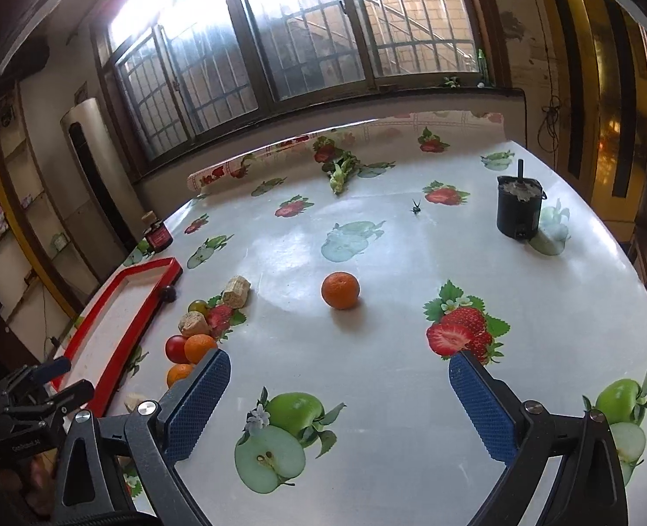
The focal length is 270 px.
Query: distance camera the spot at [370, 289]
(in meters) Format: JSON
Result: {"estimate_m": 0.270}
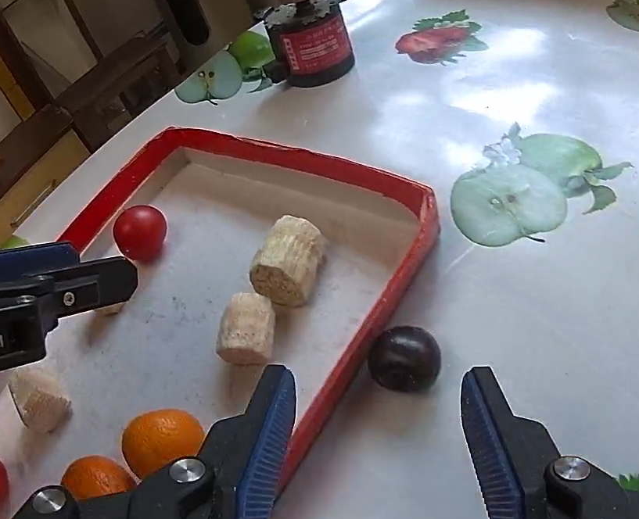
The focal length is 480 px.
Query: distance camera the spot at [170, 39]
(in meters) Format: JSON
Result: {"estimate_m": 1.816}
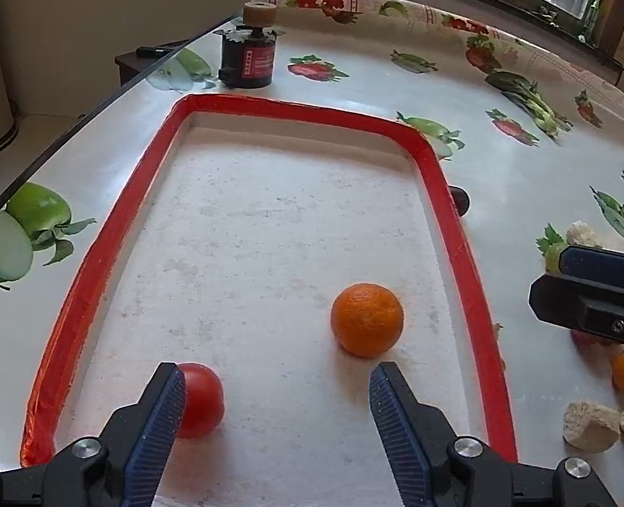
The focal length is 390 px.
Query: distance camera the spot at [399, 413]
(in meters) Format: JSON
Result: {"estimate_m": 0.091}
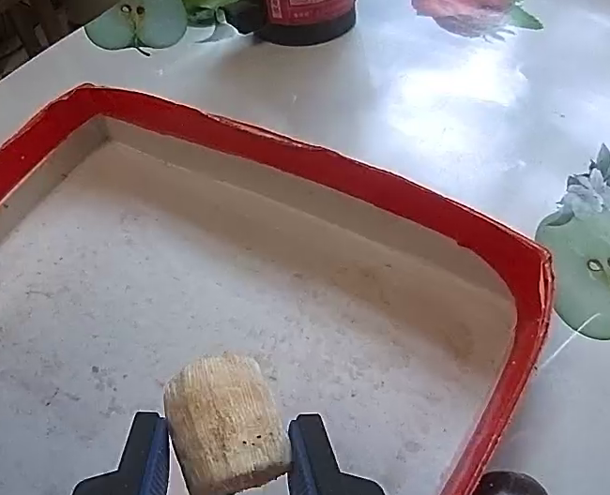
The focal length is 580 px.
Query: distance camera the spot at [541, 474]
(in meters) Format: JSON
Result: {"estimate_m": 0.146}
